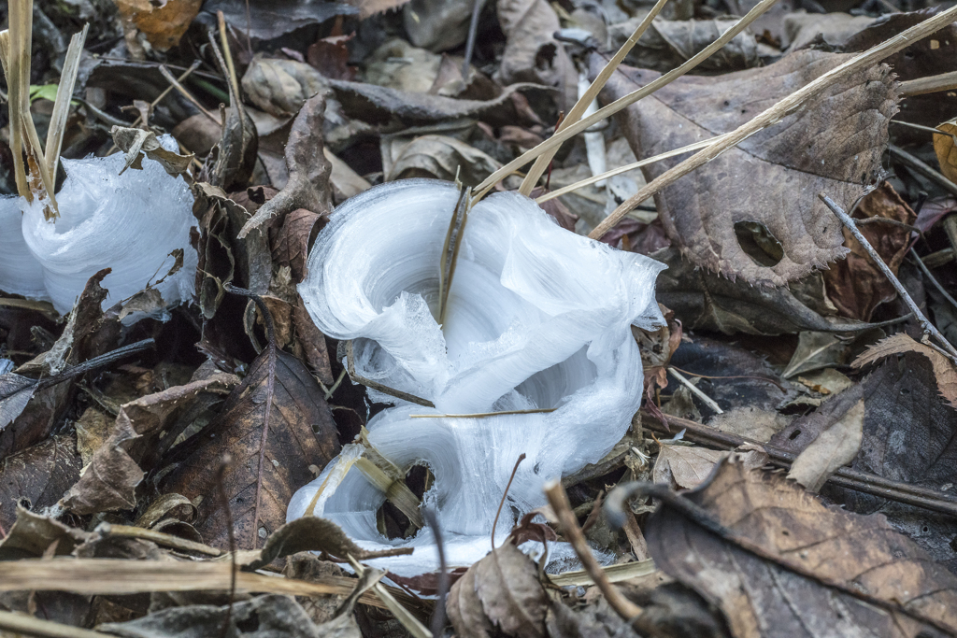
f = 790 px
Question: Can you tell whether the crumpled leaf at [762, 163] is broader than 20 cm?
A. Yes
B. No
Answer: B

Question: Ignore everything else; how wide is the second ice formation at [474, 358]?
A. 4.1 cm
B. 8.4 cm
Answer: B

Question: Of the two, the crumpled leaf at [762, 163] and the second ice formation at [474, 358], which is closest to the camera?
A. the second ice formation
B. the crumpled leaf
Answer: A

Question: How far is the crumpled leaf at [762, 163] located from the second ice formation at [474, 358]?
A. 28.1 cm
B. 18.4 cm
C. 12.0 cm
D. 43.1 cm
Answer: C

